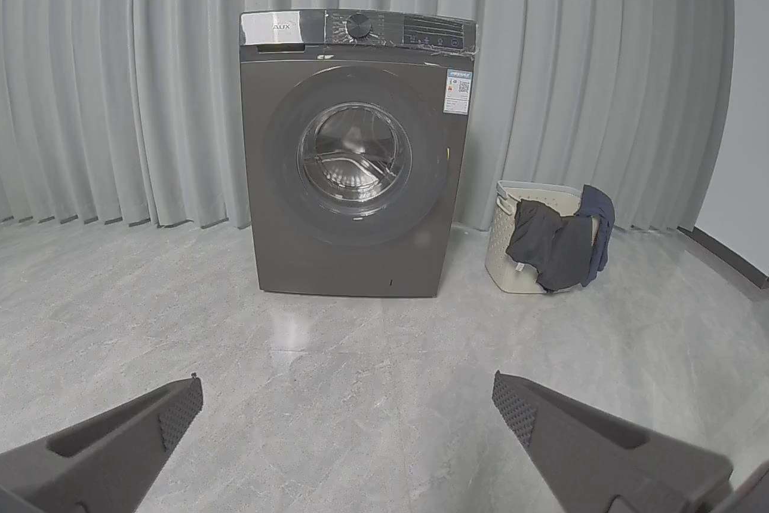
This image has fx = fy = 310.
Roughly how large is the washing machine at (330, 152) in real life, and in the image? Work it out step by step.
True size ≈ 58.6 cm
Edge pixels: (245, 151), (462, 155)
Size in the image = √((462 - 245)² + (155 - 151)²) = 217 px
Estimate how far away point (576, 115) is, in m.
1.227
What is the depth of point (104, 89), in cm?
113.8
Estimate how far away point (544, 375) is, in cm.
70.7
